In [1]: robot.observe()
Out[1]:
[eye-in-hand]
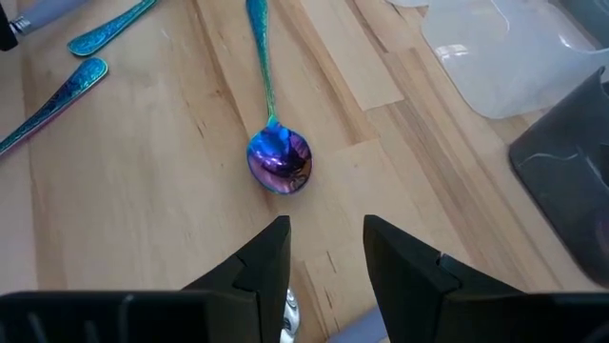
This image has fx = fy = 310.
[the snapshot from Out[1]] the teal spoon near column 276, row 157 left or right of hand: left
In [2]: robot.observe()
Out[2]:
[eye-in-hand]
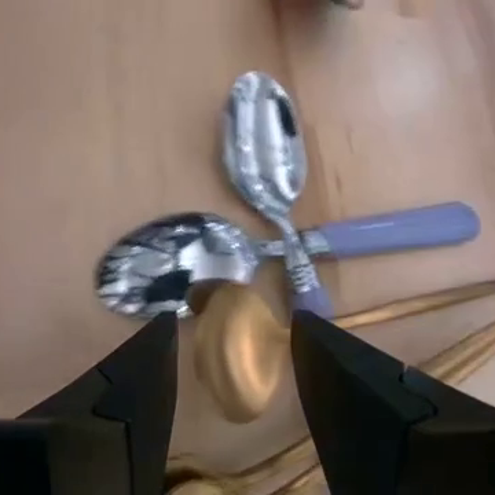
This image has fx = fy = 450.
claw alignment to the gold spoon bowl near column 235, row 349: left: 0.0 cm / down: 1.6 cm
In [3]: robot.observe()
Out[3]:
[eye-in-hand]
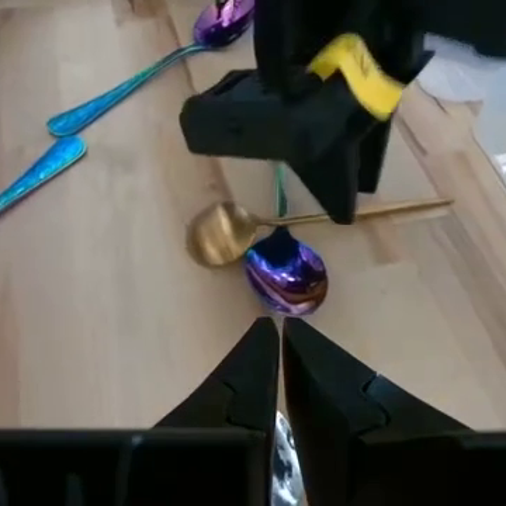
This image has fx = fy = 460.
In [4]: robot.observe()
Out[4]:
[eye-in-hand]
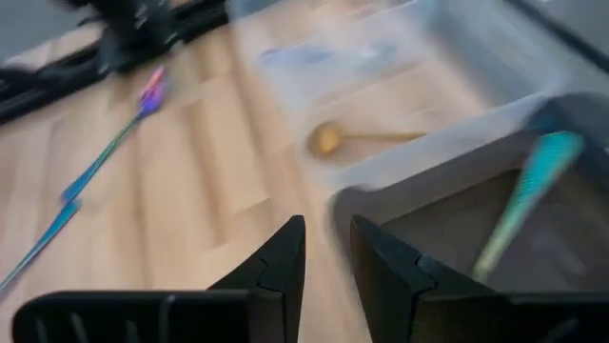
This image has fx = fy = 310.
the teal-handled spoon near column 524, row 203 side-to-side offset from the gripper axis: right: 15.1 cm
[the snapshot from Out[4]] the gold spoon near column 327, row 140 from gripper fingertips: 21.9 cm
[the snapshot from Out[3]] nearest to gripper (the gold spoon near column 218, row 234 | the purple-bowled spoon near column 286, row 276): the purple-bowled spoon
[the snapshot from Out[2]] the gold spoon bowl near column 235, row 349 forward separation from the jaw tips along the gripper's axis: 1.4 cm
